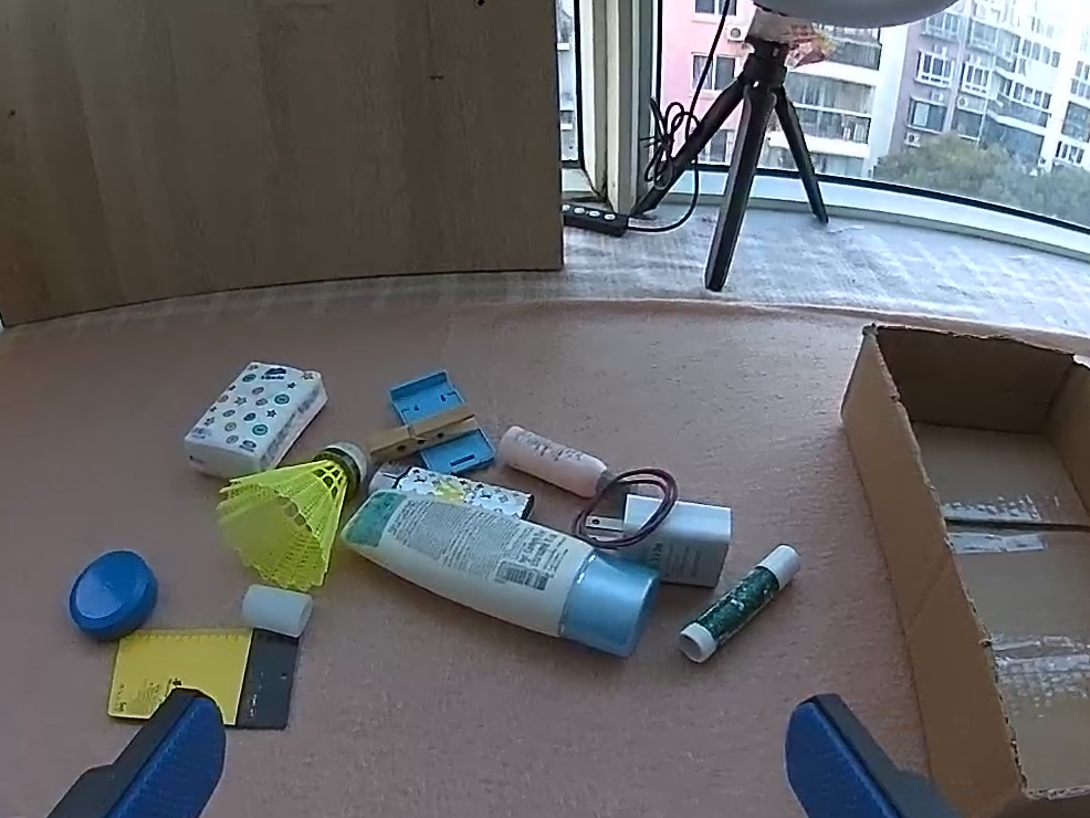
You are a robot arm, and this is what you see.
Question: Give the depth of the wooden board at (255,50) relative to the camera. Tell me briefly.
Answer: Depth: 39.1 cm.

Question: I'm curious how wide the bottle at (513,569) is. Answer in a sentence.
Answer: It measures about 4.3 cm.

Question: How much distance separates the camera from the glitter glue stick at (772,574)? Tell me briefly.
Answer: Maybe 28.3 cm.

